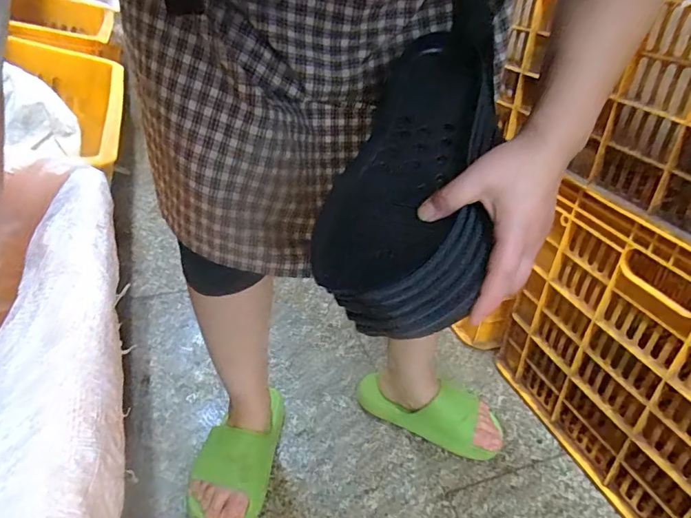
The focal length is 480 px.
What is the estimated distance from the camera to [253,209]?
495mm

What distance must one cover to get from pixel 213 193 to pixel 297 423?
0.475 metres

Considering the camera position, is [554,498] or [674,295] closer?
[674,295]

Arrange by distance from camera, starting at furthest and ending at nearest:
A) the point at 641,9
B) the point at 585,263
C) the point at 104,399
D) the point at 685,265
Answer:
the point at 585,263 > the point at 685,265 > the point at 641,9 > the point at 104,399

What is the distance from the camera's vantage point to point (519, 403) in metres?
0.865

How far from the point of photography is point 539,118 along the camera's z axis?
35.3 centimetres

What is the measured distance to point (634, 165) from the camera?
621mm

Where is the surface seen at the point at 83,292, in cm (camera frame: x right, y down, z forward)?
(-14.7, 1.9, 26.6)

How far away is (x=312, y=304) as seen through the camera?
1.073 m

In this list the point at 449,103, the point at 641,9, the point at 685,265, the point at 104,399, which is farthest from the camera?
the point at 685,265

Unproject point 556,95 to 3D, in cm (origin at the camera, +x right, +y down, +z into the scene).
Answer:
(15.4, -12.0, 34.9)

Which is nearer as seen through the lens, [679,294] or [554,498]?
[679,294]

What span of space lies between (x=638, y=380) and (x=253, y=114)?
1.986 feet

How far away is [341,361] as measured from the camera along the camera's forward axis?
36.54 inches

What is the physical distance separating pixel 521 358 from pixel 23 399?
803mm

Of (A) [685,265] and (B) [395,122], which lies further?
(A) [685,265]

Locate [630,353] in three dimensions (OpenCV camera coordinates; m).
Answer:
(0.390, 0.130, 0.655)

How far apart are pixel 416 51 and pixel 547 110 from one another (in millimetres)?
143

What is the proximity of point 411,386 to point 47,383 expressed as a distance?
1.981ft

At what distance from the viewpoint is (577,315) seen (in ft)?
2.400

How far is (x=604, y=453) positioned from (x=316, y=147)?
645 millimetres

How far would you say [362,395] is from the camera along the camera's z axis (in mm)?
858

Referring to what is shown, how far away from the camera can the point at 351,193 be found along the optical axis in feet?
1.222
